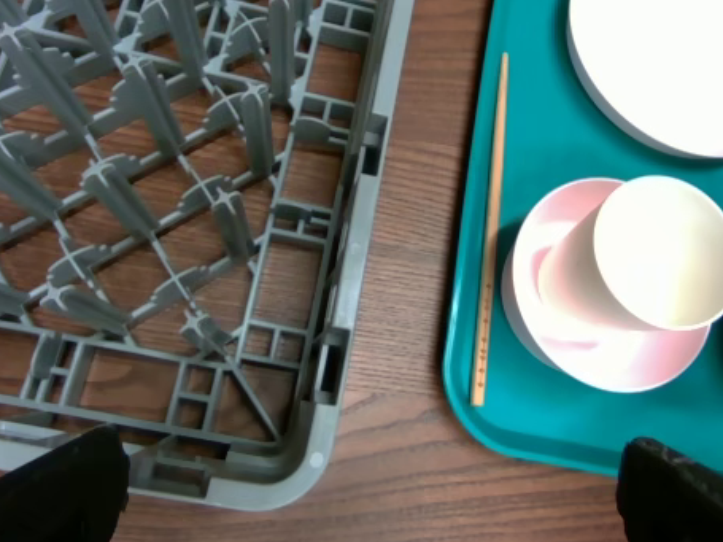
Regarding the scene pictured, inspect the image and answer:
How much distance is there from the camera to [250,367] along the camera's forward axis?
0.918 ft

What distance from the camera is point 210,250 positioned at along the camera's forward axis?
29.8cm

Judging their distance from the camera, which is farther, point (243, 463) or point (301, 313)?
point (301, 313)

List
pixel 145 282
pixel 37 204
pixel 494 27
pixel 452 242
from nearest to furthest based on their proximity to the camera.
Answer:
pixel 37 204 < pixel 145 282 < pixel 452 242 < pixel 494 27

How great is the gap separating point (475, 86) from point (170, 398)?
27.5cm

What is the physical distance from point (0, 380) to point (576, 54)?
0.398 meters

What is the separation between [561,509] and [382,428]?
0.377 feet

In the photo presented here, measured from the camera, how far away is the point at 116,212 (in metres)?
0.239

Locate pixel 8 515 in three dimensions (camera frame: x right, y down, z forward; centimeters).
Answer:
(-4.5, 3.1, 6.6)

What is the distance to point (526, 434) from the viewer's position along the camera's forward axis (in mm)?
299

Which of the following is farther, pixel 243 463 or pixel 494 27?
pixel 494 27

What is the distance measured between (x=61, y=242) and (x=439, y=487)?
24.5 cm

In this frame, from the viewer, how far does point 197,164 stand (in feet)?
1.017

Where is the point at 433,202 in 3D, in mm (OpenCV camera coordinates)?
(46, -43, 328)

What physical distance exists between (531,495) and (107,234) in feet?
0.925

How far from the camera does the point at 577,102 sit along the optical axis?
35.9 cm

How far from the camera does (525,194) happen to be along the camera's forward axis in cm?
33.6

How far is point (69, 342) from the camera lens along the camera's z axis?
0.266 meters

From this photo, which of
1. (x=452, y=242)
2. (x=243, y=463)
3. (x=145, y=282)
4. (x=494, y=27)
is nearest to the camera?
(x=243, y=463)

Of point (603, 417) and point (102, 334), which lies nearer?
point (102, 334)

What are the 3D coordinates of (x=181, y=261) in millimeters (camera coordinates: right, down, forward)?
(-101, -5, 295)

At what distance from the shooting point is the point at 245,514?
0.271 metres

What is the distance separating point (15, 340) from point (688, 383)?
392 millimetres
